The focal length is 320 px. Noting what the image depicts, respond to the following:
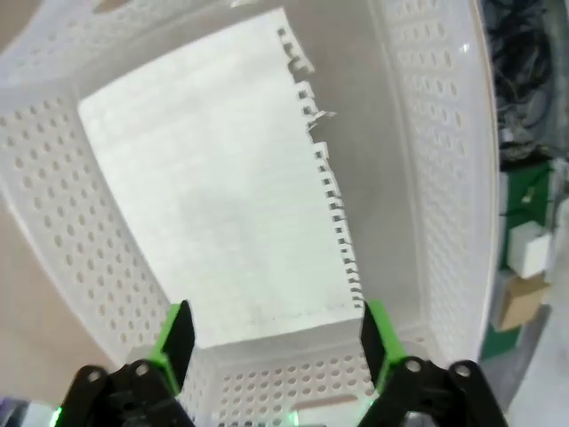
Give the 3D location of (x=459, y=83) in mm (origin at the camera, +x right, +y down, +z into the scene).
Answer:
(62, -50, 96)

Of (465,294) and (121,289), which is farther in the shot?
(121,289)

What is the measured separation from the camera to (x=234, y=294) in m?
0.227

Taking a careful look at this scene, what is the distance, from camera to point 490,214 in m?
0.113

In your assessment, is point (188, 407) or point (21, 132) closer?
point (21, 132)

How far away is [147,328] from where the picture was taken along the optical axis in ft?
0.650

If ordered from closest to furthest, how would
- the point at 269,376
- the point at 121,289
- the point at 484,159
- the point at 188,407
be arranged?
the point at 484,159 → the point at 121,289 → the point at 188,407 → the point at 269,376

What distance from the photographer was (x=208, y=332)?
0.811 ft

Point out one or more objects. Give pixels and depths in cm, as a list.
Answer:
- white lattice basket (427, 159): 15.9 cm

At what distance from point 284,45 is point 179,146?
0.082 meters

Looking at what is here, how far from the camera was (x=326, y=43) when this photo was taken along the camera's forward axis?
149 mm

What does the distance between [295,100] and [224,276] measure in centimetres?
12.5

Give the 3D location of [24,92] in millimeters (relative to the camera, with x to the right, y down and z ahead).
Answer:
(-139, -69, 122)

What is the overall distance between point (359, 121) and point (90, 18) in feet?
0.474

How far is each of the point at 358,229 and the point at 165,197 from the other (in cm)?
12.3

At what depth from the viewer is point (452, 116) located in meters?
0.112

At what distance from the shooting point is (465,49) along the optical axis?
8.5 centimetres

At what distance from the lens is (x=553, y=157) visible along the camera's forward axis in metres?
0.889
